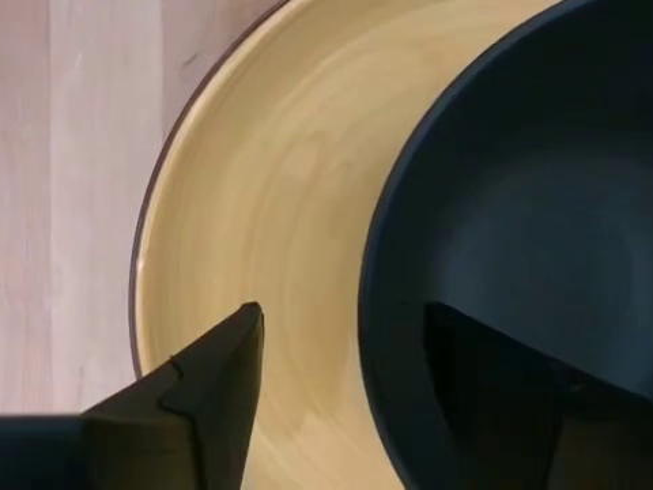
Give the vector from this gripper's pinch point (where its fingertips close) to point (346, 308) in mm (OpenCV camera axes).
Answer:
(2, 5, 66)

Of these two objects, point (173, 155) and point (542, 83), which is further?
point (173, 155)

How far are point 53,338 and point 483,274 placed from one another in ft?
0.558

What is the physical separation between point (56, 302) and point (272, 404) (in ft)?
0.327

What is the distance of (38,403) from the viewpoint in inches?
7.01

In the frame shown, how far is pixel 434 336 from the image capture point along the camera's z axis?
3.90 inches

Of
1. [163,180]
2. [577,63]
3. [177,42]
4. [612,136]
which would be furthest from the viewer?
[177,42]

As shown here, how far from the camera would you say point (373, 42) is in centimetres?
16.7

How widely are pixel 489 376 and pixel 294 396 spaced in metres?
0.107

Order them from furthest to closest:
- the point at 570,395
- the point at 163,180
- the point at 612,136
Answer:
1. the point at 163,180
2. the point at 612,136
3. the point at 570,395

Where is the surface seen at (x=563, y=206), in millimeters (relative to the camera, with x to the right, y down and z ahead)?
(74, -12, 140)

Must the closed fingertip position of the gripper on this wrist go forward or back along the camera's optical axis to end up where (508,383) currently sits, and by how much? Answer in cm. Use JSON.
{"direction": "back", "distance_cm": 3.9}

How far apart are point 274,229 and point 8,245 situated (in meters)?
0.112

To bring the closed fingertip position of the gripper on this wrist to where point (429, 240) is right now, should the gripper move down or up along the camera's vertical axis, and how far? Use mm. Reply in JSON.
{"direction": "up", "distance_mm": 21}

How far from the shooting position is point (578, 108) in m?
0.127

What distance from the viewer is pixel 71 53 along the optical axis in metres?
0.174

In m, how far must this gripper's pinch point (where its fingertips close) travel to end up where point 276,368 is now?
0.071

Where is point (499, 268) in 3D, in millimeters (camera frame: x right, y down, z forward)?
(54, 7, 140)

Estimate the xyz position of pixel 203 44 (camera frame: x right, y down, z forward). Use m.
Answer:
(-0.050, -0.081, 0.176)

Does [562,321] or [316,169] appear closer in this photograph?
[562,321]

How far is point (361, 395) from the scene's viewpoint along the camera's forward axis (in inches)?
6.81

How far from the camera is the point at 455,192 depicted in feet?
0.429

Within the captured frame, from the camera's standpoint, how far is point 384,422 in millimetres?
103

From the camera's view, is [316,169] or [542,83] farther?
[316,169]

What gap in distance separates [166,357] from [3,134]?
115 mm

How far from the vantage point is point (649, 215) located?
14.0cm

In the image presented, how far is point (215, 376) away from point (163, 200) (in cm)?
10.4
